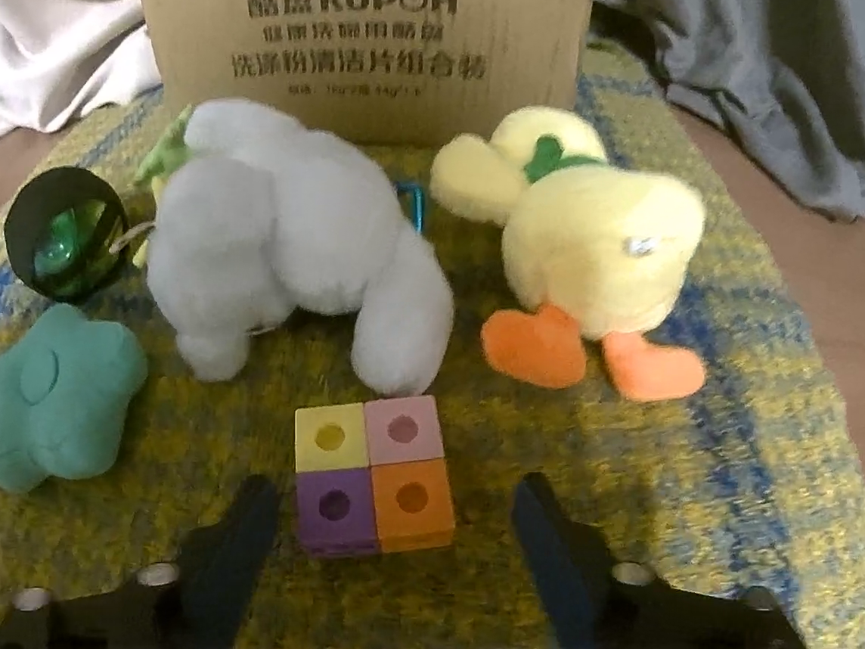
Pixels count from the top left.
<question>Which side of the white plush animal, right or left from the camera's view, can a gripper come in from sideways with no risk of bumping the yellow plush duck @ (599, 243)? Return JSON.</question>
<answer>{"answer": "left"}</answer>
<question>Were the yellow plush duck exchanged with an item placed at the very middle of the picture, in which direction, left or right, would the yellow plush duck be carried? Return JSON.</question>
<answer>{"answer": "left"}</answer>
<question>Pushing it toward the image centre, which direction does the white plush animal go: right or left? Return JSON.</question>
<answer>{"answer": "right"}</answer>
